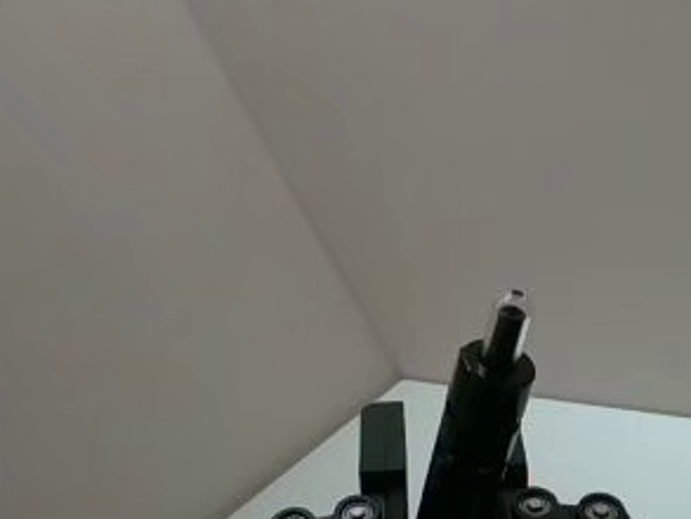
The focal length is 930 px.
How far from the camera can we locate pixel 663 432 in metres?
0.584

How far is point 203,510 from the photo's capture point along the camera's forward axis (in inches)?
31.39

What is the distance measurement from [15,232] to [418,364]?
1.166 feet

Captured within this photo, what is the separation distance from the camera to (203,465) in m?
0.794

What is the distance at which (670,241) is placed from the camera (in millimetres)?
502

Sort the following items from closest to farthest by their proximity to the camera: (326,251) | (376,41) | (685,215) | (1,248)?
(685,215), (376,41), (1,248), (326,251)

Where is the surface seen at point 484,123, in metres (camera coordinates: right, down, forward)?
(0.086, -0.083, 0.562)

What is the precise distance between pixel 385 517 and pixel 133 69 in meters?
0.649

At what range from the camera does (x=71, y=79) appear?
71.9 centimetres

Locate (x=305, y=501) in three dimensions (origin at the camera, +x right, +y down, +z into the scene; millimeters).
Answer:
(-30, 190, 768)

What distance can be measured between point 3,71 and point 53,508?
0.333m

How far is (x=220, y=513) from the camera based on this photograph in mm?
803

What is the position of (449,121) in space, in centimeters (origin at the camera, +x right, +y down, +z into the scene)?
(6.7, -8.9, 58.9)

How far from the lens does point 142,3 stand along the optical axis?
0.736m

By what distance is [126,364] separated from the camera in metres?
0.759

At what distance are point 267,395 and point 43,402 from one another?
0.180 m

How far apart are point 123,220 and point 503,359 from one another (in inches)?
25.47

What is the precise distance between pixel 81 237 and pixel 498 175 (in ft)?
1.110

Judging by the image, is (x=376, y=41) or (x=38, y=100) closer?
(x=376, y=41)

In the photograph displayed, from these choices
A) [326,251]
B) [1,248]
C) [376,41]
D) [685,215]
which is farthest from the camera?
[326,251]

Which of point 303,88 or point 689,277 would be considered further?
point 303,88

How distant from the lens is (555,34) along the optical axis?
47.4cm
